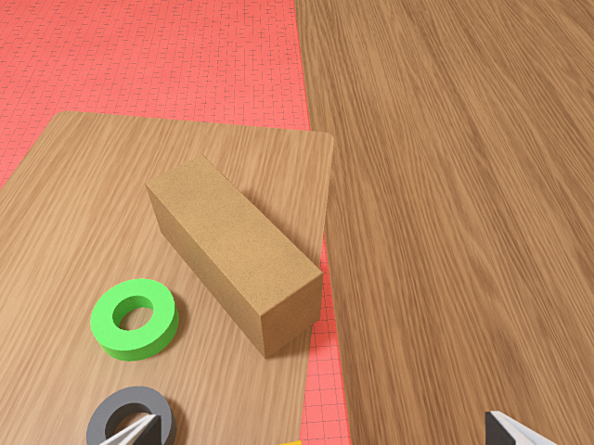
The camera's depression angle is 50°.
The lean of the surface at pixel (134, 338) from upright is 90°.
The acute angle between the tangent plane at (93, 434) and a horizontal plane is 0°.
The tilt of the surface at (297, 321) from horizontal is 90°.
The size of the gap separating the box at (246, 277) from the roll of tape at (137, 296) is 3 cm.
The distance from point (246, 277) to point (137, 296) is 11 cm.
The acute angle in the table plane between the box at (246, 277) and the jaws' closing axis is 50°.
